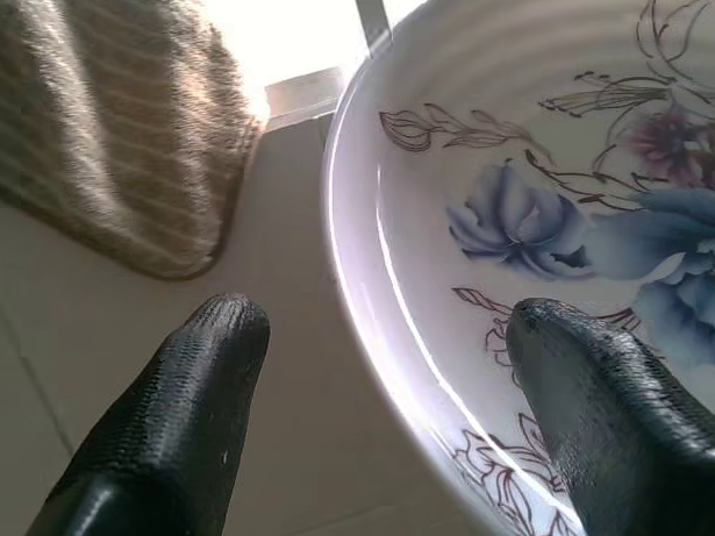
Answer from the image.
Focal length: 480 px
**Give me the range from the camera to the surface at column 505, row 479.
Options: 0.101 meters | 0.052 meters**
0.101 meters

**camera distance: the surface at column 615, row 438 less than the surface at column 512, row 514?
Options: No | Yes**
Yes

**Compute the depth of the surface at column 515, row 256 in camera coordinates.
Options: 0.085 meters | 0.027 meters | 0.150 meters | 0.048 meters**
0.150 meters

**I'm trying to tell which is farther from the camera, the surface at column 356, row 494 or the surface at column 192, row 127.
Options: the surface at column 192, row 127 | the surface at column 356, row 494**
the surface at column 356, row 494

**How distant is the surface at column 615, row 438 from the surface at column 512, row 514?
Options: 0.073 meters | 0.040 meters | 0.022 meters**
0.040 meters

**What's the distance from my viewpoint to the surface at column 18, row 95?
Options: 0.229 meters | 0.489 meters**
0.229 meters

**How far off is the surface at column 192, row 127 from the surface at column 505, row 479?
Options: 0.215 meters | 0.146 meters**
0.215 meters

